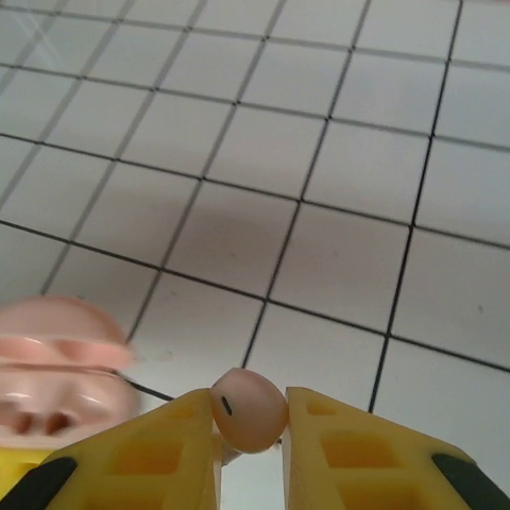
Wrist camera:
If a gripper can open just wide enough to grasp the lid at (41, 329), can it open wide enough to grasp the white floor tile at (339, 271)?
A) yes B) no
B) no
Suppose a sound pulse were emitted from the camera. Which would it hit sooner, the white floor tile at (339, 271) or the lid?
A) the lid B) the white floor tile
A) the lid
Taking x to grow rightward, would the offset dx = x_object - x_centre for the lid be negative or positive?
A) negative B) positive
A) negative
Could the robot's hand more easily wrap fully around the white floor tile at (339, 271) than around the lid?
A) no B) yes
A) no
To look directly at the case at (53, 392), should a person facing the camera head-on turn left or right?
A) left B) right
B) right
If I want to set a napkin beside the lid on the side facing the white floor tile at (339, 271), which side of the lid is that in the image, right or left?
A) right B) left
A) right
